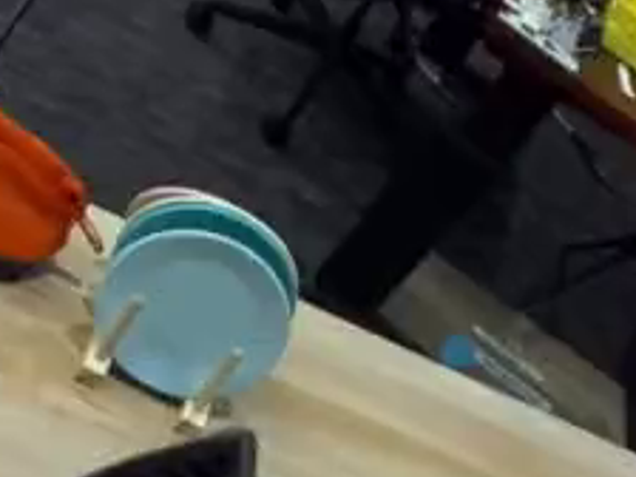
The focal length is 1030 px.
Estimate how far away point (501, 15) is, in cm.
156.2
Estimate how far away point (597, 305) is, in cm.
277.6
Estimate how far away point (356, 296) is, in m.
2.07
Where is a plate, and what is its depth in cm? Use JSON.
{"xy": [214, 296], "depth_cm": 59.8}
